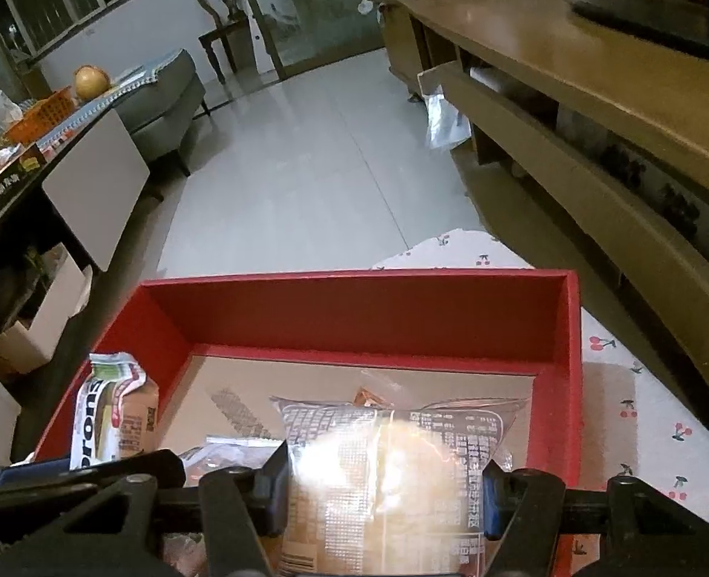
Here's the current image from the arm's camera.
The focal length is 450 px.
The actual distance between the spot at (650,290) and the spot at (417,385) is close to 168 mm.
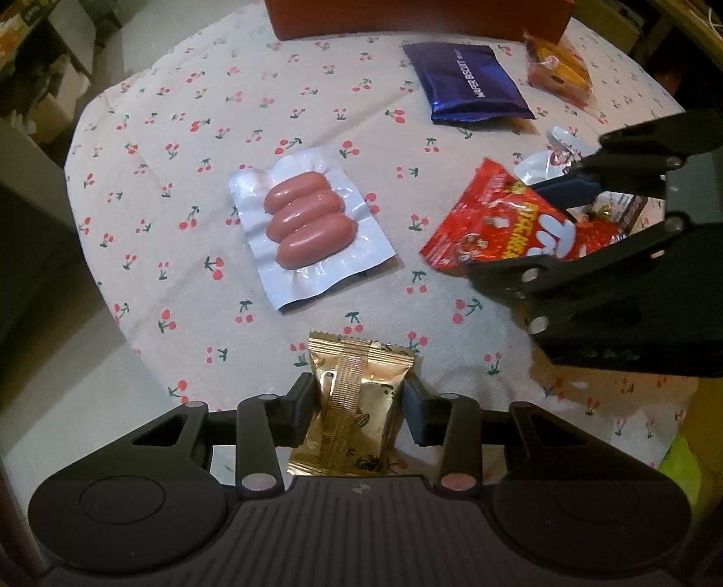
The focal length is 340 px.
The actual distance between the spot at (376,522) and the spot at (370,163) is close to 192 mm.
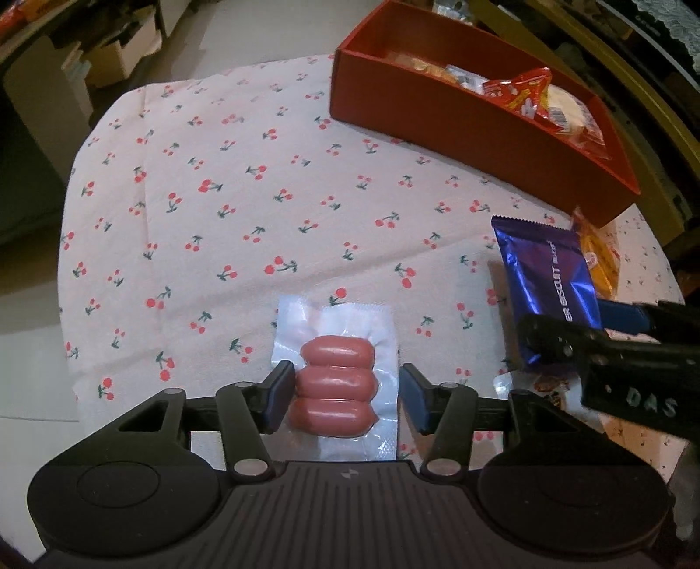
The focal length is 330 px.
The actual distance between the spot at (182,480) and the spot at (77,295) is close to 189 mm.
